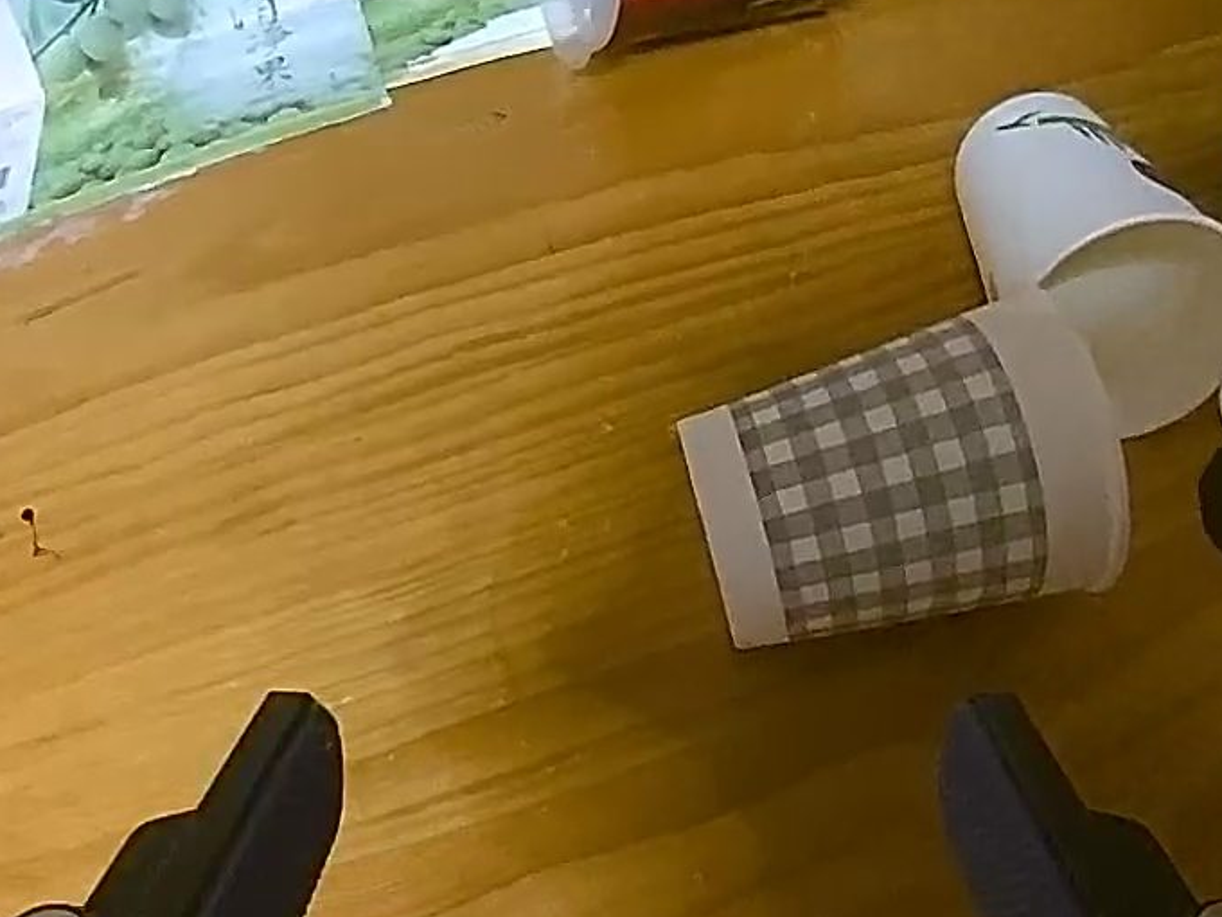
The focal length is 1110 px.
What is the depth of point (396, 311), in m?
0.329
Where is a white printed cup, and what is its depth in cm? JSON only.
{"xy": [942, 470], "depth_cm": 20.7}
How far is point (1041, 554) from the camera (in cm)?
20.9
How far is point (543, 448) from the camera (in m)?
0.290
